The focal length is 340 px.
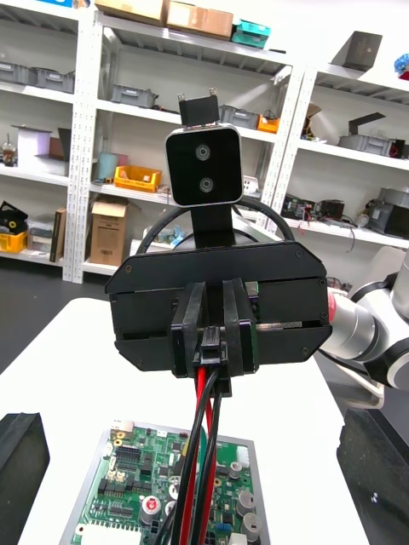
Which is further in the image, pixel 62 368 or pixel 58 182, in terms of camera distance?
pixel 58 182

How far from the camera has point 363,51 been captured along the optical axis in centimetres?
203.5

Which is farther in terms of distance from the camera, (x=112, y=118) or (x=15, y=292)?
(x=112, y=118)

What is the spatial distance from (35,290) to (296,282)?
2.47m

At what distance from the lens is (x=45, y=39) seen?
7.412ft

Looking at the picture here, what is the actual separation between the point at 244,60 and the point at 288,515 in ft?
8.16

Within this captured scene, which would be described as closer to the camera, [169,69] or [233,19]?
[233,19]

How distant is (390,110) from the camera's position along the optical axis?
8.479 feet

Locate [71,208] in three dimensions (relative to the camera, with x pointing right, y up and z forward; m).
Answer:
(-0.948, 0.459, 2.424)

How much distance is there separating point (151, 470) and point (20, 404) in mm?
359

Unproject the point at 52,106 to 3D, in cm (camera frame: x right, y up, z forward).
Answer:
(-109.7, 121.8, 243.6)

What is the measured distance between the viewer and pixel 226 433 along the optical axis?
2.058 feet

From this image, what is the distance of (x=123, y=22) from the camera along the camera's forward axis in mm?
2017

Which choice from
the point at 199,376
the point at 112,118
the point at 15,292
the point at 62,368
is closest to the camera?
the point at 199,376

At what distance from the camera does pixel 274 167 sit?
234.6cm

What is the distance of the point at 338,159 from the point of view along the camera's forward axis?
8.995ft

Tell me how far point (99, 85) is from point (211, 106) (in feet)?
8.21

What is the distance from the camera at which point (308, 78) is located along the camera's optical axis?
2130 mm

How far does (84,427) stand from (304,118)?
226.2cm

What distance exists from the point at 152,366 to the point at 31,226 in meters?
2.71

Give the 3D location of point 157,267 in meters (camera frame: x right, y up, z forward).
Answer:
(-0.025, 0.002, 0.185)

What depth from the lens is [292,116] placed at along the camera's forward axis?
2217mm

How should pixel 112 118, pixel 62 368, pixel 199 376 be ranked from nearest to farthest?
pixel 199 376 < pixel 62 368 < pixel 112 118
